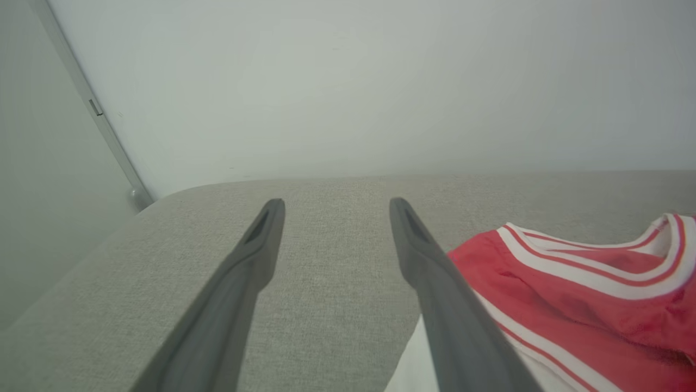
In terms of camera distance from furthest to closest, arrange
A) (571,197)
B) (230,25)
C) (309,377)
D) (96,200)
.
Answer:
(96,200) > (230,25) > (571,197) > (309,377)

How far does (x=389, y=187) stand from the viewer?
35.5 cm

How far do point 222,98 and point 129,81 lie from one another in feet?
0.689

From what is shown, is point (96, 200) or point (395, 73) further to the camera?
point (96, 200)

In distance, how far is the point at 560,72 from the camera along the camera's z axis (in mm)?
452

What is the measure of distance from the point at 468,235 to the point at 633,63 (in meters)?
0.500

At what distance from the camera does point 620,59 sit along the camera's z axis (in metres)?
0.427

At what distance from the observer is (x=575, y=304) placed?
161mm

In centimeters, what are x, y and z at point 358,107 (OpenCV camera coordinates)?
(2.6, -16.2, 52.8)

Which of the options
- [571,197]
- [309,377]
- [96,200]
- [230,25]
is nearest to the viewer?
[309,377]

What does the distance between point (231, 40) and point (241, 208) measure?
1.128ft

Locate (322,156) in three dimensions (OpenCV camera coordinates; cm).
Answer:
(-5.1, -7.2, 59.4)

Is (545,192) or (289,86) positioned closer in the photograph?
(545,192)

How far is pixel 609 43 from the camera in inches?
16.47

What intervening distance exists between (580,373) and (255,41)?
0.593m

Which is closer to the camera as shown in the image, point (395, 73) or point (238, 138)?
point (395, 73)

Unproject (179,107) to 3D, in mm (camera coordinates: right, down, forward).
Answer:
(-362, -178, 573)

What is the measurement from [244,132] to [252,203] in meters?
0.294

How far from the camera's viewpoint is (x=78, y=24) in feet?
1.627

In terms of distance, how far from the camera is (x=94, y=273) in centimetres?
27.4

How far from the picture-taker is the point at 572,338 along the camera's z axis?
156 millimetres

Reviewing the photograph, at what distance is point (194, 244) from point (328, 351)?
198 millimetres

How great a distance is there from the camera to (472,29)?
1.428ft
